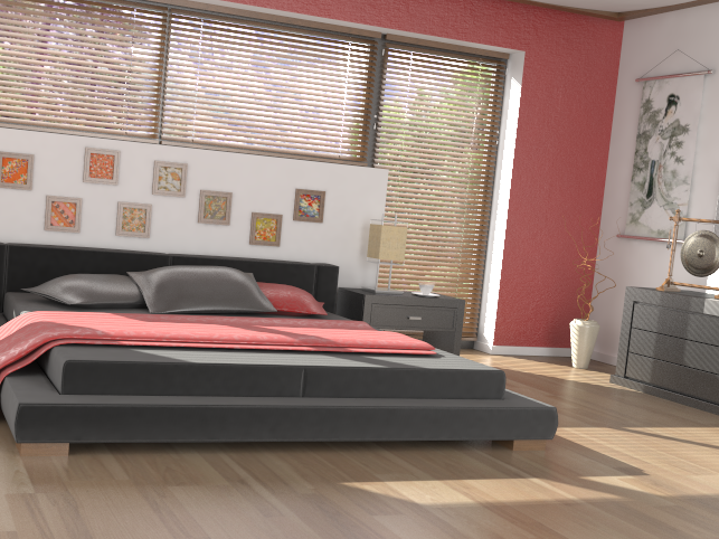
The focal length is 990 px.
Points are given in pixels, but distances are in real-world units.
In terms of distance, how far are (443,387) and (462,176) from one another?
316cm

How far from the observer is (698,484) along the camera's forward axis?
3867 millimetres

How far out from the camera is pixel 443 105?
6.91 m

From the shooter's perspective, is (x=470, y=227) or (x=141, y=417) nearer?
(x=141, y=417)

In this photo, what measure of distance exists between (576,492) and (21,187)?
11.5ft

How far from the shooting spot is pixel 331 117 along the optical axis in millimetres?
6555

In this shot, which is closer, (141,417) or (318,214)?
(141,417)

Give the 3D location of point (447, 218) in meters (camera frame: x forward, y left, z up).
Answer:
(7.01, -0.61, 0.35)

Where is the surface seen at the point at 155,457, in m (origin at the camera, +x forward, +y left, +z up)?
(3.42, 0.71, -0.66)

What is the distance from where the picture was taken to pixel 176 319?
4591mm

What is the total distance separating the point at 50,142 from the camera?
5527 mm

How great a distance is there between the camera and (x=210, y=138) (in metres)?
6.20

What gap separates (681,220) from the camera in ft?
21.7

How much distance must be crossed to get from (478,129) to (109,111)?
103 inches

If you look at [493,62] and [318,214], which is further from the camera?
[493,62]

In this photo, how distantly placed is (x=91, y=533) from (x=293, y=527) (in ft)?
1.91

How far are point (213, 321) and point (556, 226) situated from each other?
3323 mm

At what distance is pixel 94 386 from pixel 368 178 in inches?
128

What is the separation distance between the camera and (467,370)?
4143 mm

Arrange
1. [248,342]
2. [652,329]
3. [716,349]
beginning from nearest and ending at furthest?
1. [248,342]
2. [716,349]
3. [652,329]

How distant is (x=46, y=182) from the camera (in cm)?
554

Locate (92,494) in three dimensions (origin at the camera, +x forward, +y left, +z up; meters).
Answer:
(2.93, 0.81, -0.68)

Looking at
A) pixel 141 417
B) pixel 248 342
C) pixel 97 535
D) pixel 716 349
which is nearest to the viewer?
pixel 97 535
